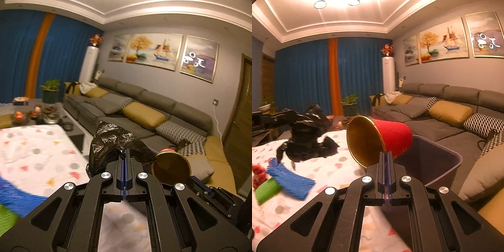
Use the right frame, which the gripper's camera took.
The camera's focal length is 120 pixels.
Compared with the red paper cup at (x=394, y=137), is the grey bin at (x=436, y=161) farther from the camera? Yes
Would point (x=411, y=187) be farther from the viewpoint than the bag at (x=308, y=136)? No
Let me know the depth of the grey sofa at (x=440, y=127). 1.274 meters
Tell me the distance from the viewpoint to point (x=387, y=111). 2.175 meters
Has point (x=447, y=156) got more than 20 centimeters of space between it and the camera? Yes
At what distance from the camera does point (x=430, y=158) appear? 0.351 meters
